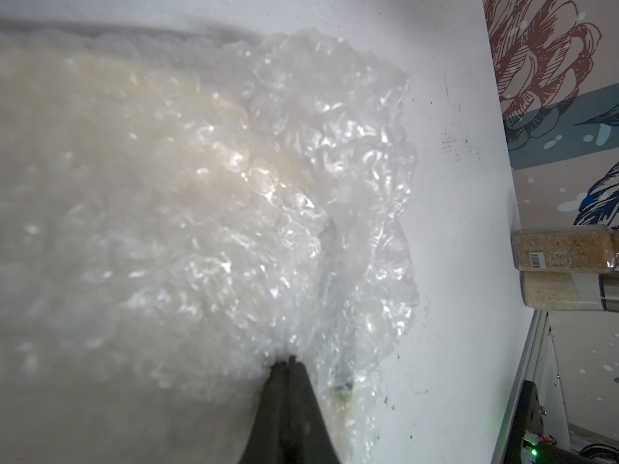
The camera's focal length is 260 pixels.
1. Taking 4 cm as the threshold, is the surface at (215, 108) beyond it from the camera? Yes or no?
Yes.
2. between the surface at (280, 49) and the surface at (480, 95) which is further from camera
The surface at (480, 95).
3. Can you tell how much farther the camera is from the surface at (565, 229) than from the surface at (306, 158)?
27.5 cm.
